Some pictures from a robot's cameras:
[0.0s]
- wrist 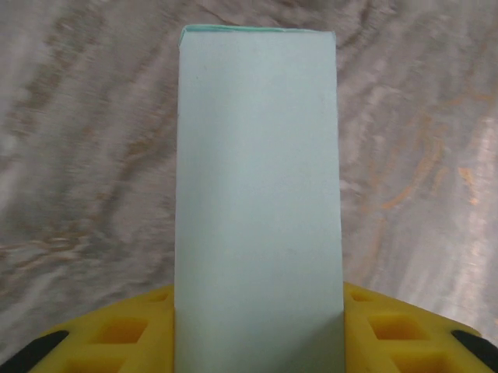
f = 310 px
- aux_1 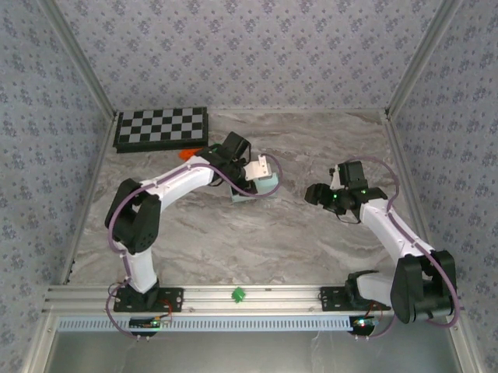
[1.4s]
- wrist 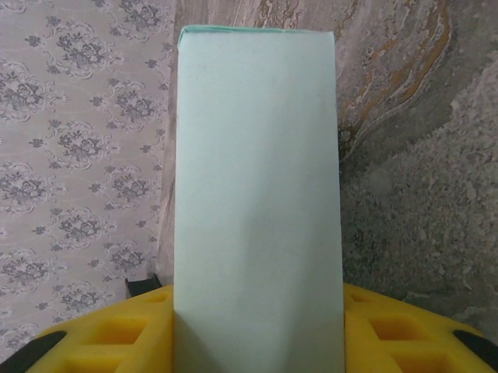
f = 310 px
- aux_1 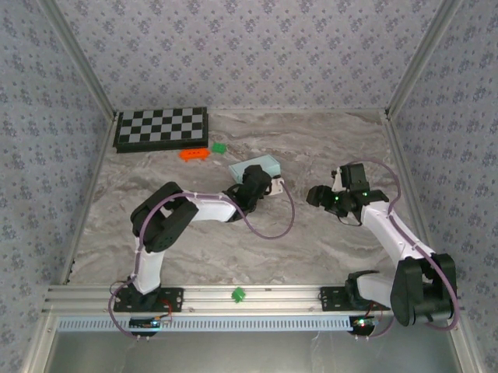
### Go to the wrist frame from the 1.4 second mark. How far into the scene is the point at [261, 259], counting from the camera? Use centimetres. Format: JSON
{"result_cm": 7.3}

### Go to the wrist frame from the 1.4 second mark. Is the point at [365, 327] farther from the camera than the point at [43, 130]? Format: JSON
{"result": false}

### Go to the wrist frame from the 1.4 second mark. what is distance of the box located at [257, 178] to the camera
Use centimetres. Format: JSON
{"result_cm": 7.5}

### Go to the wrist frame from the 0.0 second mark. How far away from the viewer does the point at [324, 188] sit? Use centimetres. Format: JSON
{"result_cm": 7.4}

